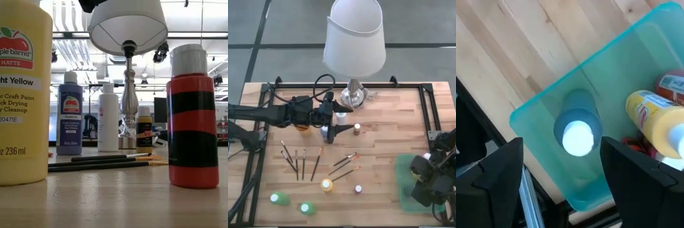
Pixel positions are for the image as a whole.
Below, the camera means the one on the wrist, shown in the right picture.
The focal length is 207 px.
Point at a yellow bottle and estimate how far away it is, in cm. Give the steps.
Pixel: (665, 120)
Edges: (661, 153), (682, 106)
Size in pixels = sqrt((682 - 661)**2 + (153 - 106)**2) = 51 px
Physical size ~ 4.8 cm
Depth = focal length * physical size / size in pixels = 207 * 4.8 / 51 = 19.5 cm
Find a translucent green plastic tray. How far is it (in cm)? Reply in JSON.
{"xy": [643, 57], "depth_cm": 30.4}
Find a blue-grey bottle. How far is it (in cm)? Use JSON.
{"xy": [576, 130], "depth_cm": 18.5}
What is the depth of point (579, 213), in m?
0.379
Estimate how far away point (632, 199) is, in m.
0.075
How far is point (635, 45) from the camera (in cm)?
30.2
